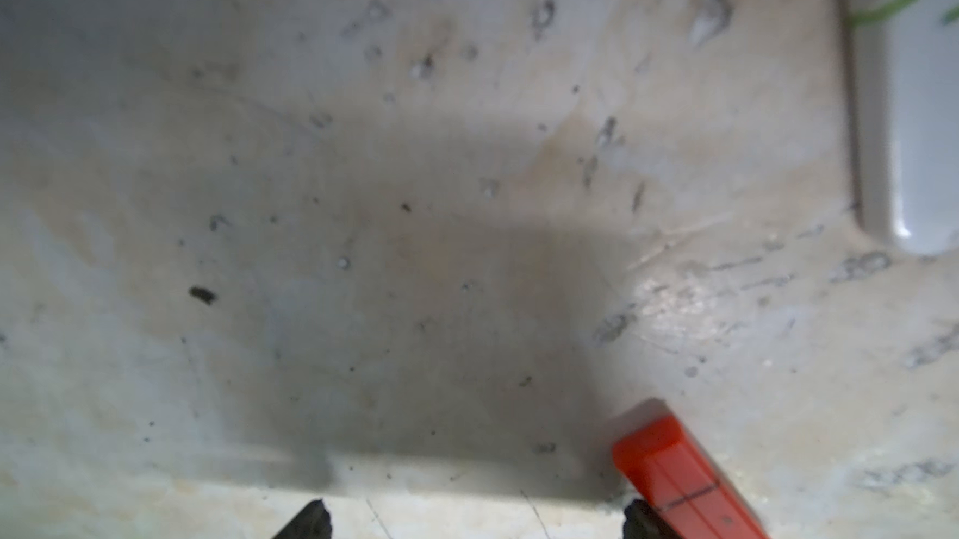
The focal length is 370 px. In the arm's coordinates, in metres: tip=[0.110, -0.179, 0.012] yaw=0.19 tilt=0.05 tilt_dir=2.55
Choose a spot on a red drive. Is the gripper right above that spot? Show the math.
Red drive: pixel (658, 457)
Going straight down, the gripper lands at: (489, 495)
Offset right in the picture ≈ 0.040 m
Offset up in the picture ≈ 0.021 m
Picture right, in the arm's axes = (cos(yaw), sin(yaw)) = (cos(0.19), sin(0.19)) = (0.982, 0.189)
Picture up, in the arm's axes = (-sin(yaw), cos(yaw)) = (-0.189, 0.982)
Move = offset right × picture right + offset up × picture up = 0.040 × (0.982, 0.189) + 0.021 × (-0.189, 0.982) = (0.035, 0.028) m
Goal = tip + move = (0.110, -0.179) + (0.035, 0.028) = (0.145, -0.151) m
Distance to move = √(0.035² + 0.028²) = 0.045 m
Lined up (within 0.02 m)? 0.045 ≥ 0.02, so no
